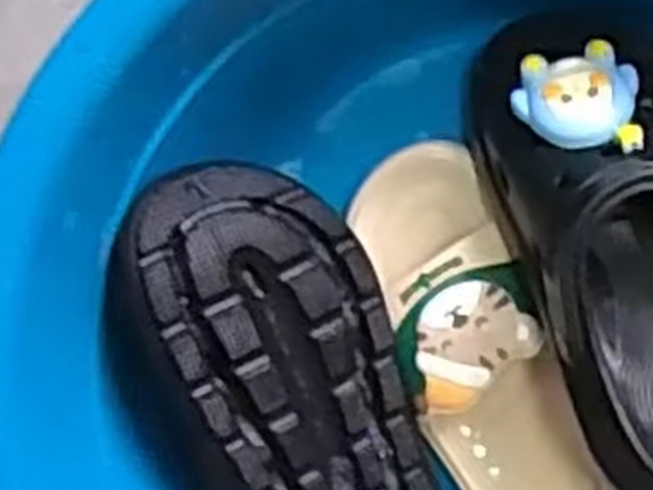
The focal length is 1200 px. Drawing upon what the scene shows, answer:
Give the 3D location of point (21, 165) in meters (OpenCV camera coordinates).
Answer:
(-0.126, -0.033, 0.503)

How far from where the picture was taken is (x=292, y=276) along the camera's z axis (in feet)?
1.84

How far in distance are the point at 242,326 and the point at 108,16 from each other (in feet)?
0.49

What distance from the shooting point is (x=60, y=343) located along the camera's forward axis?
540 millimetres

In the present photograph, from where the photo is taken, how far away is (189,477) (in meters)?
0.58

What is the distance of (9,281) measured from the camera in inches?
20.34

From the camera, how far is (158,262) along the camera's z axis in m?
0.53

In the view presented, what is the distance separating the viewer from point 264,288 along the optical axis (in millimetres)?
554

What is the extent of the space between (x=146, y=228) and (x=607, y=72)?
217mm

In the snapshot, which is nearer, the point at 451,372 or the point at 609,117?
the point at 609,117

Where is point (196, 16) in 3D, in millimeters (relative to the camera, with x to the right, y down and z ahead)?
(-55, -97, 510)

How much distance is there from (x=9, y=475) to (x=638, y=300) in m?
0.28

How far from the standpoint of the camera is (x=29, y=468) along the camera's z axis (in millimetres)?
524

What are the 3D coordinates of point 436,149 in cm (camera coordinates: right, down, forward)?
(5.6, -4.9, 61.4)

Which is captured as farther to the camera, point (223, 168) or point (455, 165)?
point (455, 165)

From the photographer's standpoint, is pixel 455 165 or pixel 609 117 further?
pixel 455 165

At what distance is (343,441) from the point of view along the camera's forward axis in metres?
0.58

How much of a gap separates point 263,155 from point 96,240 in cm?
12.0

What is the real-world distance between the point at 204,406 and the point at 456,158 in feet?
0.60

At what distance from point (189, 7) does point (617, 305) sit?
22.8cm

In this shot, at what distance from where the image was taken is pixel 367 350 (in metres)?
0.58
